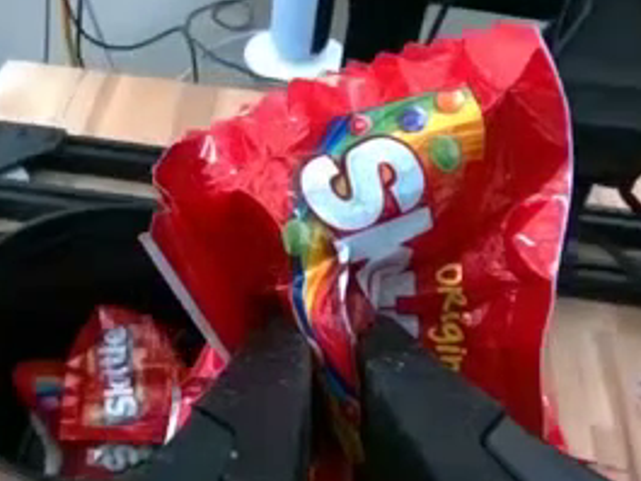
How far away from the viewer does the surface at (78, 180) sit?
A: 21.0 inches
B: 36.1 inches
C: 12.2 inches
Answer: A
Please compute the straight-line distance between the surface at (453, 303) and the surface at (187, 436).
A: 1.0 inches
B: 1.9 inches
C: 3.5 inches
D: 6.4 inches
Answer: B
What's the camera's distance to the surface at (453, 303)?
A: 2.6 inches
B: 4.2 inches
Answer: B
I need to know which is nearer the camera, the surface at (165, 124) or the surface at (603, 119).
A: the surface at (603, 119)
B: the surface at (165, 124)
Answer: A
Say the depth of the surface at (187, 436).
A: 2.8 inches
B: 1.4 inches
C: 0.7 inches
D: 0.3 inches
Answer: A
